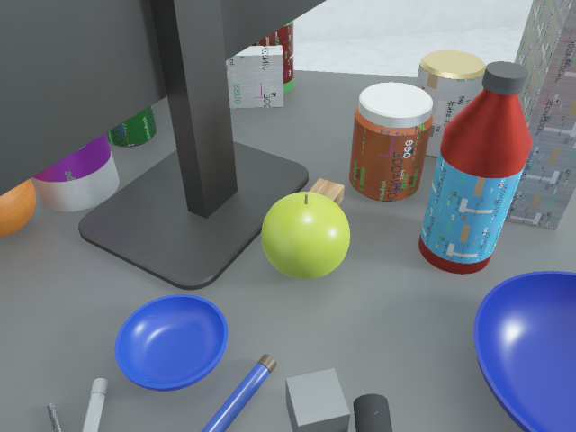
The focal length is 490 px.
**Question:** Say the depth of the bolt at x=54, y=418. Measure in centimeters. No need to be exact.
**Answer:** ~35 cm

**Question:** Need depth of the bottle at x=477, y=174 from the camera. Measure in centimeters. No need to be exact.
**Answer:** ~39 cm

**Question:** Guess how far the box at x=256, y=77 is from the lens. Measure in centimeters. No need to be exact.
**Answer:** ~68 cm

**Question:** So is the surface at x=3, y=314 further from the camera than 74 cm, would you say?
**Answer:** Nope

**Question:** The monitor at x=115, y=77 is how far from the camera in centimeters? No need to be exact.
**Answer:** ~38 cm

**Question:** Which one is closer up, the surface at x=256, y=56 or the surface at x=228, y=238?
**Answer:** The surface at x=228, y=238

